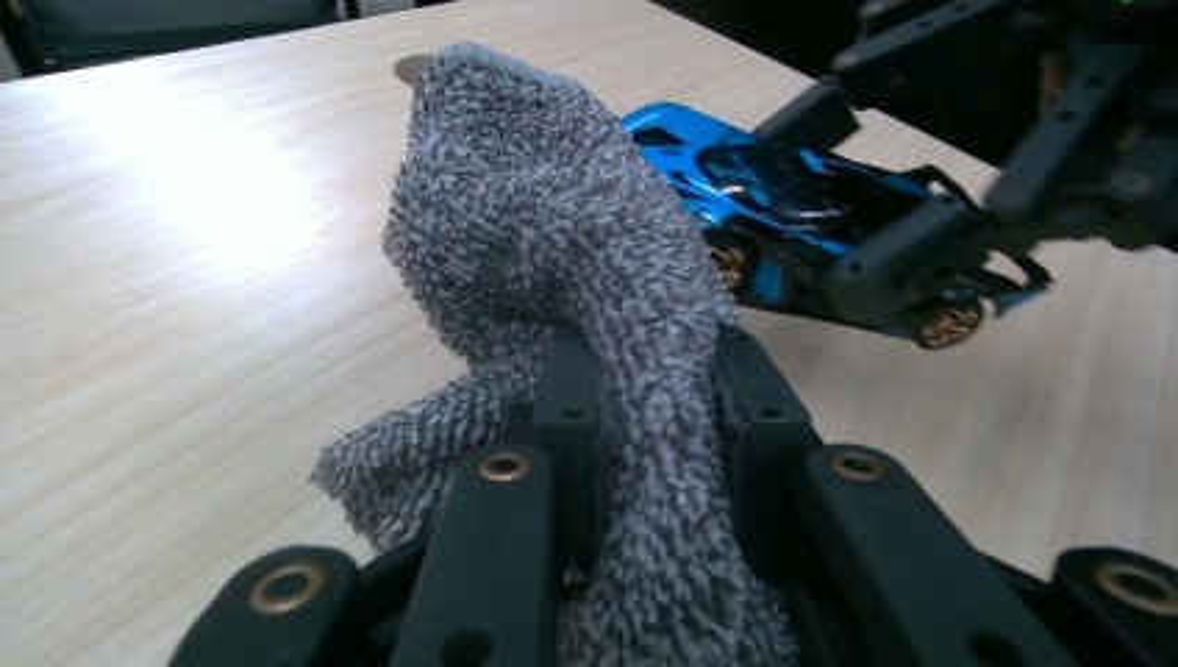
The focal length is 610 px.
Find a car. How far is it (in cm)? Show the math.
Pixel: (795, 207)
Edge pixels: (807, 315), (846, 158)
Apparent size = sqrt((846 - 807)^2 + (315 - 158)^2) = 162 px
Real size: about 4.9 cm
Distance = focal length * real size / apparent size = 610 * 4.9 / 162 = 18.5 cm
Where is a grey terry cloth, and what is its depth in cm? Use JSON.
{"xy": [543, 234], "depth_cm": 10.1}
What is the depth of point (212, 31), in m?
0.809
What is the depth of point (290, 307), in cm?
22.4
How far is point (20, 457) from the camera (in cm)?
17.1
